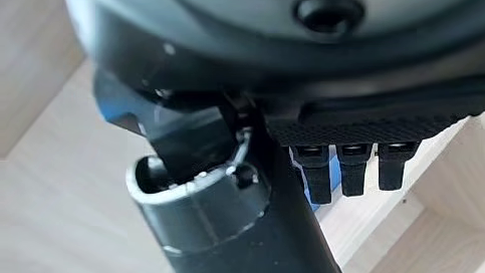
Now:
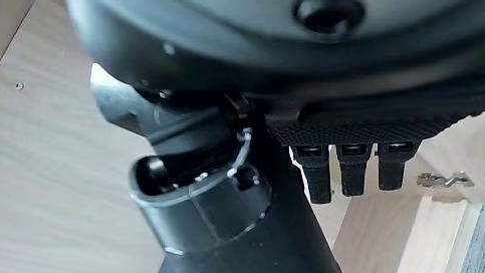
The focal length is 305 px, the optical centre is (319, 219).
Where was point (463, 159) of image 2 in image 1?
out of view
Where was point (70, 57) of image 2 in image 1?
hidden
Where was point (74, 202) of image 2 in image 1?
hidden
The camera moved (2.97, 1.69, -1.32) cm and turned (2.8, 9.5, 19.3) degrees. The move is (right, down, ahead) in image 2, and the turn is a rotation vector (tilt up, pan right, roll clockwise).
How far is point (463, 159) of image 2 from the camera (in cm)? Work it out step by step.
Same point in image 1: out of view, so can't triangulate
Depth by eye ≈ 48.6 cm
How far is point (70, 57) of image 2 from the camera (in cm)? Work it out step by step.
Same point in image 1: hidden, so can't triangulate
Depth by eye ≈ 44.1 cm
